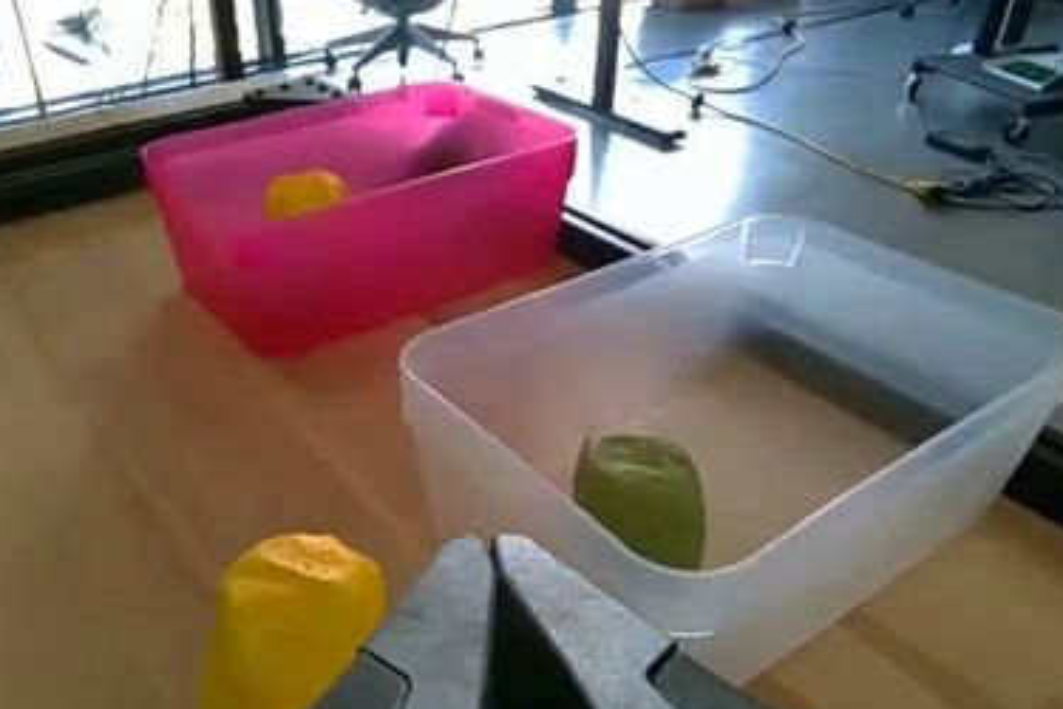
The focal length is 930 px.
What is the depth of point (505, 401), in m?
0.314
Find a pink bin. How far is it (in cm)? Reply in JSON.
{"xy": [330, 268], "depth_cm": 38.9}
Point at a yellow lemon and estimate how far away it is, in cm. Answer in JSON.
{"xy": [299, 613], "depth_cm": 22.4}
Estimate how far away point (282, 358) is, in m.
0.406
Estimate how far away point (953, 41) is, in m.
3.874
